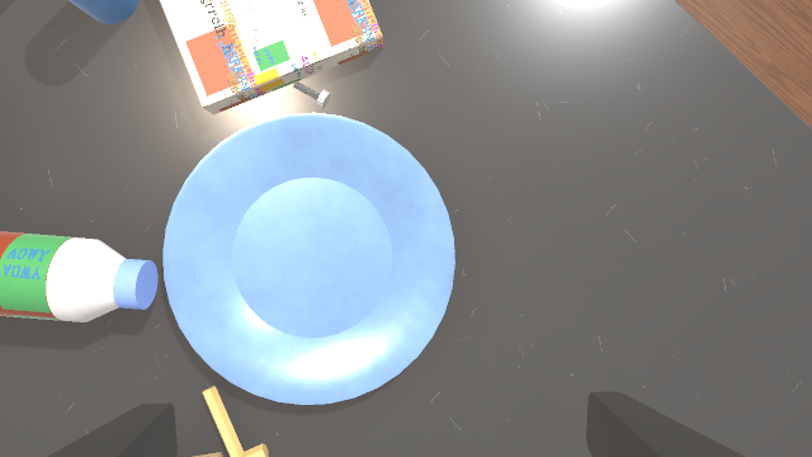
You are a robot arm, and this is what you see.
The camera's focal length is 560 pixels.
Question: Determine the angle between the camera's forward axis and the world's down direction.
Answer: 1°

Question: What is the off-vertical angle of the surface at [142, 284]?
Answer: 0°

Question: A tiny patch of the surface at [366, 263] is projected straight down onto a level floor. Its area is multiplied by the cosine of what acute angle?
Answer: 0°

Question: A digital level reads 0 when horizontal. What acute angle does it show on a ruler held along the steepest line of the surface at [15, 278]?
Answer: 2°

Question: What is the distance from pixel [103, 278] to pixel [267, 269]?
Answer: 9.4 centimeters

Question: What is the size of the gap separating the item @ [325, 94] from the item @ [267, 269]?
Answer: 0.9 centimeters

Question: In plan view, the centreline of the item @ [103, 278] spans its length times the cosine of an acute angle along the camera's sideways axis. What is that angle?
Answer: 5°

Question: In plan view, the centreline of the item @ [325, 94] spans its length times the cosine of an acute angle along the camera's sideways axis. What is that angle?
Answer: 28°

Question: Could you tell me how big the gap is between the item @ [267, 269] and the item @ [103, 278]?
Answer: 0.5 centimeters

